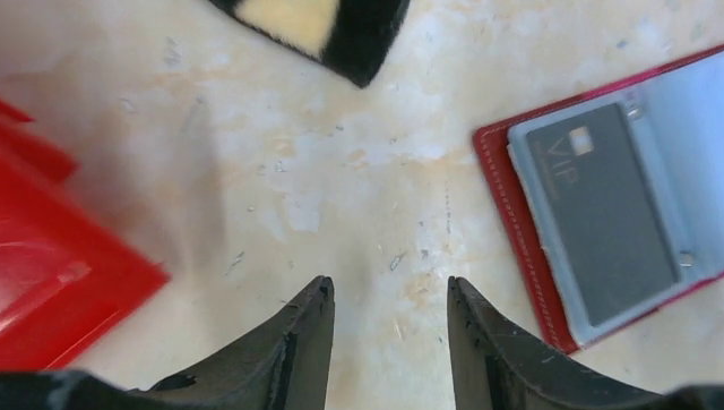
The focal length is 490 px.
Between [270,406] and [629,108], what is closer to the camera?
[270,406]

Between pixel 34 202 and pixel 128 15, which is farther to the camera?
pixel 128 15

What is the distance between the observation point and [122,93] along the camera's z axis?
18.5cm

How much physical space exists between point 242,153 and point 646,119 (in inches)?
6.89

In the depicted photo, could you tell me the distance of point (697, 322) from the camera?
218 mm

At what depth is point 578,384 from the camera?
0.069 meters

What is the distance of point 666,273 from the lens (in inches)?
8.03

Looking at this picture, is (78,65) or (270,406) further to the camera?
(78,65)

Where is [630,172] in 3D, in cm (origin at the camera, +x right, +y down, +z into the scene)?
(11.7, -1.4, 20.6)

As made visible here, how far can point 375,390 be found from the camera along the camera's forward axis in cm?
18.9

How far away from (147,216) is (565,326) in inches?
6.72

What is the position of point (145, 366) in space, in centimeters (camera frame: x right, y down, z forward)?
(-7.7, 5.8, 17.6)

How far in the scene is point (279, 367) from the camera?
0.081 m

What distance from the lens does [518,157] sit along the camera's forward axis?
0.647 ft

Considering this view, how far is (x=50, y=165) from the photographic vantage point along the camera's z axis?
6.10 inches

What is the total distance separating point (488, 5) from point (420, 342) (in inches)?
5.81

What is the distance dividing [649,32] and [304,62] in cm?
16.5

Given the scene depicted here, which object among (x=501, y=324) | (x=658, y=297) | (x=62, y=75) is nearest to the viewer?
(x=501, y=324)

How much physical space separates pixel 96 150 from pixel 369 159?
0.327ft

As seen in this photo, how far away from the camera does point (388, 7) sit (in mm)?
199

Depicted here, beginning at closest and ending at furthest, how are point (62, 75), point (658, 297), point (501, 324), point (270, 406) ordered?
point (270, 406)
point (501, 324)
point (62, 75)
point (658, 297)

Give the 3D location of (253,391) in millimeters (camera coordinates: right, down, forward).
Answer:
(-15, 26, 67)

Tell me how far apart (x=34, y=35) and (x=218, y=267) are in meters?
0.105
